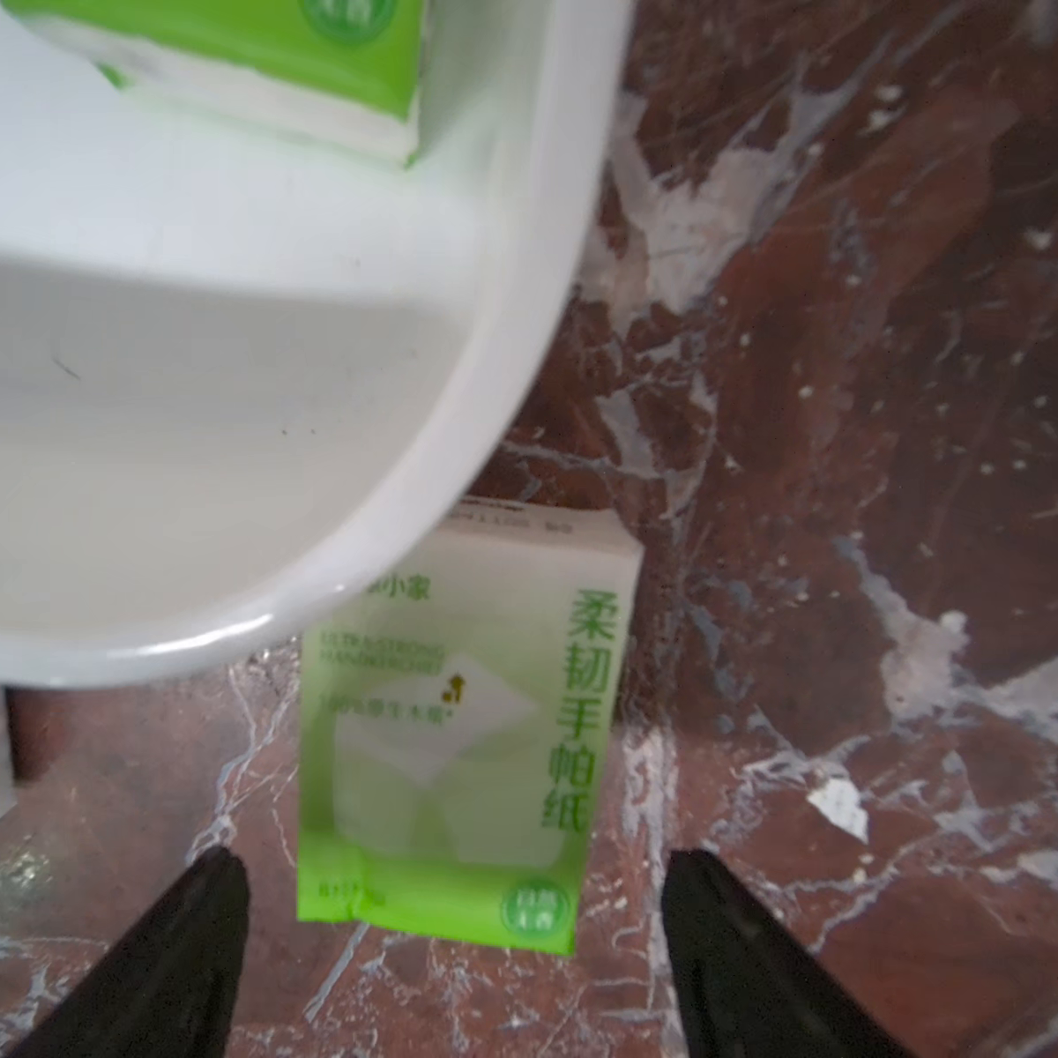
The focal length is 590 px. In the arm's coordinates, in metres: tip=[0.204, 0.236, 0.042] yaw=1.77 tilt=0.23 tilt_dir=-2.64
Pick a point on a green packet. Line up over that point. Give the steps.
Green packet: at (465, 670)
Where the gripper would land: (461, 838)
Gap right in the picture ≈ 0.001 m
Gap up in the picture ≈ 0.029 m
Picture right, in the arm's axes = (cos(yaw), sin(yaw)) = (cos(1.77), sin(1.77)) = (-0.198, 0.980)
Picture up, in the arm's axes = (-sin(yaw), cos(yaw)) = (-0.980, -0.198)
Move = gap right · picture right + gap up · picture up = 0.001 · (-0.198, 0.980) + 0.029 · (-0.980, -0.198) = (-0.029, -0.005) m
Target = tip + move = (0.204, 0.236) + (-0.029, -0.005) = (0.175, 0.231) m
Length of the move = √((-0.029)² + (-0.005)²) = 0.029 m
Lined up before moving (within 0.02 m)? 0.029 ≥ 0.02, so no
